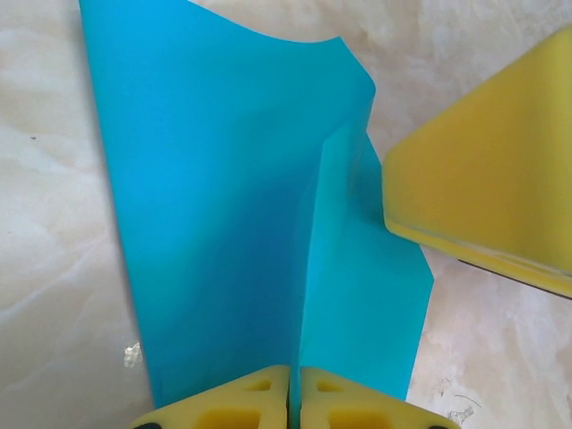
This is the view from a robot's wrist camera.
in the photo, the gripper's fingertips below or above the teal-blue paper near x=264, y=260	below
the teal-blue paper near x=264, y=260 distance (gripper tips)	1.4 in
